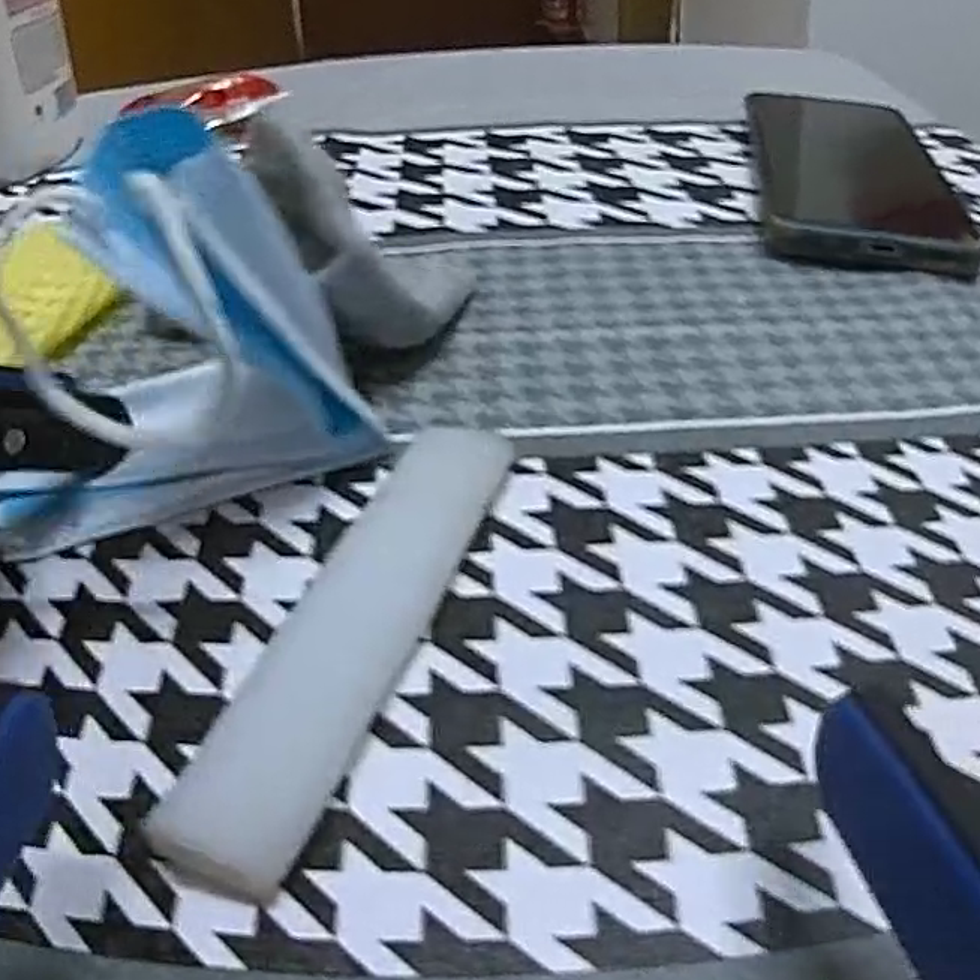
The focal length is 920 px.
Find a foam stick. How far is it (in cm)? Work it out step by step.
Location: (336, 658)
Opposite edges: (280, 623), (395, 691)
Size in the image = sqrt((395 - 280)**2 + (691 - 623)**2) = 134 px
Physical size ~ 2.3 cm
Distance = focal length * physical size / size in the image = 920 * 2.3 / 134 = 15.8 cm
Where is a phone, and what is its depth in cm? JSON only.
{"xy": [860, 179], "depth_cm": 30.2}
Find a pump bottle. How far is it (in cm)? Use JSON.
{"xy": [2, 14], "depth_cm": 36.4}
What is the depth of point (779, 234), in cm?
27.4
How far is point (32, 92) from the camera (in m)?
0.39
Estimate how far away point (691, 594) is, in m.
0.17
